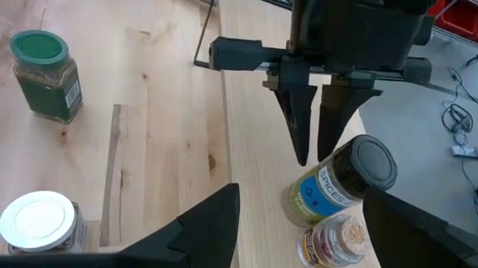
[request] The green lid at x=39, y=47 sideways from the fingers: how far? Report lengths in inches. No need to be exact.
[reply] left 10 in
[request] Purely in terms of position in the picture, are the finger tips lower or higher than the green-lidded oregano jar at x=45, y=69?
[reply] lower
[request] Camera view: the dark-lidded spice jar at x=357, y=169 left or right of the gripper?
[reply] right
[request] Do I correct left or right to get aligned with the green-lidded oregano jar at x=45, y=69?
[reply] left
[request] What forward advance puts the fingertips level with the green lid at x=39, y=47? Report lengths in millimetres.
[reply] about 200 mm
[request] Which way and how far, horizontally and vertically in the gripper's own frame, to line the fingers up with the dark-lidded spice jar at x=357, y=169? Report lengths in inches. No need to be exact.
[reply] right 2 in, down 1 in
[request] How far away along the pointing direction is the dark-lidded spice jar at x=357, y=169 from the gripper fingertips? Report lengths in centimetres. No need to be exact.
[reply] about 8 cm
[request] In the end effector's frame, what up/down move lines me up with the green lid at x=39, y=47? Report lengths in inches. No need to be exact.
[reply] up 2 in
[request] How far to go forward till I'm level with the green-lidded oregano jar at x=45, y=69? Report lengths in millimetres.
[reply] about 194 mm
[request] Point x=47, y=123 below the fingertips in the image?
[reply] no
